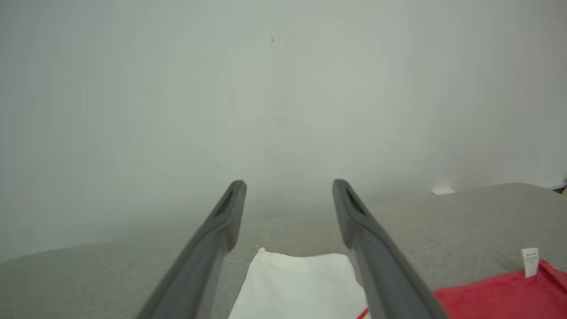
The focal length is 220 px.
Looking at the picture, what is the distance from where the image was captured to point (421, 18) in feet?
1.506

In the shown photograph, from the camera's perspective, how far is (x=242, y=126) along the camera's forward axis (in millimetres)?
488

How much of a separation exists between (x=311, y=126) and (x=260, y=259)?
349mm

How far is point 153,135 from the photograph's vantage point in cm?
45.6

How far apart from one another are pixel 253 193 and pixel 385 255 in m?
0.528

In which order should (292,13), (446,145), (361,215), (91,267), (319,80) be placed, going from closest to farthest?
1. (361,215)
2. (91,267)
3. (292,13)
4. (319,80)
5. (446,145)

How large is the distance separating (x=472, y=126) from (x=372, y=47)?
434 mm

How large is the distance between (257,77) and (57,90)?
37.5 centimetres

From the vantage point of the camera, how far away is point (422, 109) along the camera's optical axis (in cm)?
56.8

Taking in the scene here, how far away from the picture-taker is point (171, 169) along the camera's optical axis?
1.643ft

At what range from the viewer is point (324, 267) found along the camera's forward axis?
0.258 m

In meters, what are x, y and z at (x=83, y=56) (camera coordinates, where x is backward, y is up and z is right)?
(-0.367, 0.202, -0.358)

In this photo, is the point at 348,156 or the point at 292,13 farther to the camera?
the point at 348,156

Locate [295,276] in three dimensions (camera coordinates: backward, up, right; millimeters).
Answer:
(-246, -121, 13)

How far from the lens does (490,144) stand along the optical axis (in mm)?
688

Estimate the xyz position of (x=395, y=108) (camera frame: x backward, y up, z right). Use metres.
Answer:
(-0.550, 0.157, 0.285)

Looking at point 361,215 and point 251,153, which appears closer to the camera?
point 361,215

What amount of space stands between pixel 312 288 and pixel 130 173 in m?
0.472

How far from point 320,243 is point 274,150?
29.0 centimetres

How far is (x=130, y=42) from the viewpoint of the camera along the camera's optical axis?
0.374 meters

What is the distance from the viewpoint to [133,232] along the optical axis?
560 mm

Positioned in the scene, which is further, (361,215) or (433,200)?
(433,200)

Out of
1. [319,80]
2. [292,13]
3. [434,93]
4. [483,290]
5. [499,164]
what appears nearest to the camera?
[483,290]
